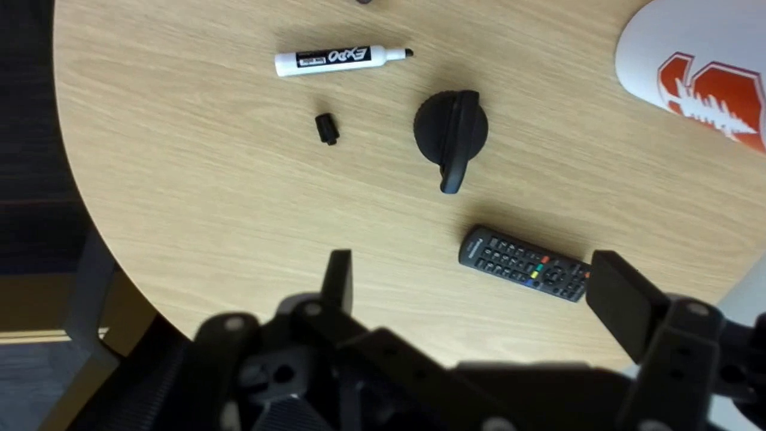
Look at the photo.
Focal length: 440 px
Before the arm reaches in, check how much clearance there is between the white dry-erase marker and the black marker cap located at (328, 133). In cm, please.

4 centimetres.

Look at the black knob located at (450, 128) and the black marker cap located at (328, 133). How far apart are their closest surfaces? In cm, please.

7 centimetres.

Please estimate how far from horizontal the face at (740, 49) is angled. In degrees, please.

89°.

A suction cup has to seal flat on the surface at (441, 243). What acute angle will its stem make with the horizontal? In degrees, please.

90°.

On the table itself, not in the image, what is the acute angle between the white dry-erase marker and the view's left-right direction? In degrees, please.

5°.

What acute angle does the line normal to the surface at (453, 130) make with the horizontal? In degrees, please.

11°.

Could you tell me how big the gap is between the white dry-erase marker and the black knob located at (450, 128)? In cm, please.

4 centimetres.

